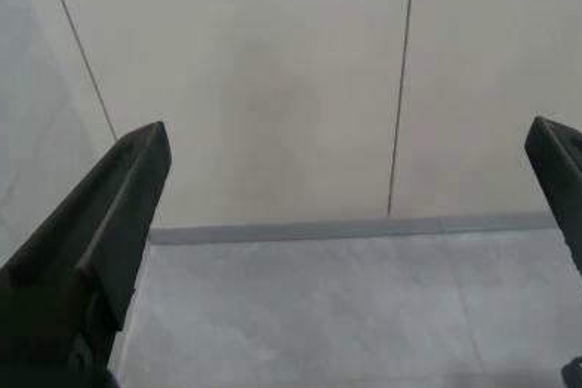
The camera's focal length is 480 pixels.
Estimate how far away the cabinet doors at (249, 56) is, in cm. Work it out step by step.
Real size ≈ 38.8 cm
Endpoints: (88, 56), (400, 56)
Size in pixels = 400 - 88 = 312 px
Depth = focal length * real size / size in pixels = 480 * 38.8 / 312 = 59.7 cm
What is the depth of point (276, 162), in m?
0.722
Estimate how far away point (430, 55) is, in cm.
61.5
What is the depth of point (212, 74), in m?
0.619
